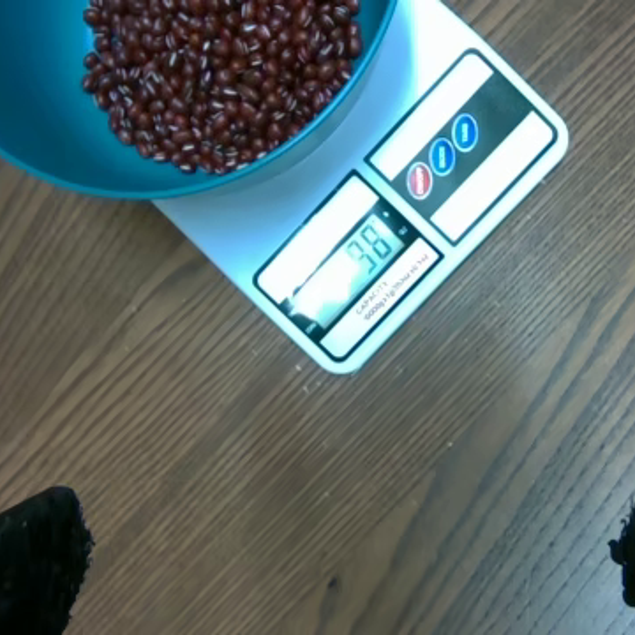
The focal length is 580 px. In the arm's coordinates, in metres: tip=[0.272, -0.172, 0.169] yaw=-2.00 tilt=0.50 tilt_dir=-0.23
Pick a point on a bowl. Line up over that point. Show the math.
Bowl: at (2, 46)
Going straight down, the gripper lands at: (404, 403)
Offset right in the image ≈ -0.150 m
Offset up in the image ≈ 0.139 m
Image right, in the arm's axes = (cos(yaw), sin(yaw)) = (cos(-2.00), sin(-2.00)) = (-0.416, -0.909)
Image up, in the arm's axes = (-sin(yaw), cos(yaw)) = (0.909, -0.416)
Move = offset right × image right + offset up × image up = -0.150 × (-0.416, -0.909) + 0.139 × (0.909, -0.416) = (0.189, 0.079) m
Target = tip + move = (0.272, -0.172) + (0.189, 0.079) = (0.461, -0.093) m
Length of the move = √(0.189² + 0.079²) = 0.205 m
Already lined up (within 0.02 m)? 0.205 ≥ 0.02, so no
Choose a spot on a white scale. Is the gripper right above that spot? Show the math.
White scale: at (339, 237)
Going straight down, the gripper lands at: (404, 403)
Offset right in the image ≈ -0.028 m
Offset up in the image ≈ 0.074 m
Image right, in the arm's axes = (cos(yaw), sin(yaw)) = (cos(-2.00), sin(-2.00)) = (-0.416, -0.909)
Image up, in the arm's axes = (-sin(yaw), cos(yaw)) = (0.909, -0.416)
Move = offset right × image right + offset up × image up = -0.028 × (-0.416, -0.909) + 0.074 × (0.909, -0.416) = (0.079, -0.005) m
Target = tip + move = (0.272, -0.172) + (0.079, -0.005) = (0.351, -0.177) m
Length of the move = √(0.079² + (-0.005)²) = 0.079 m
Lined up (within 0.02 m)? 0.079 ≥ 0.02, so no
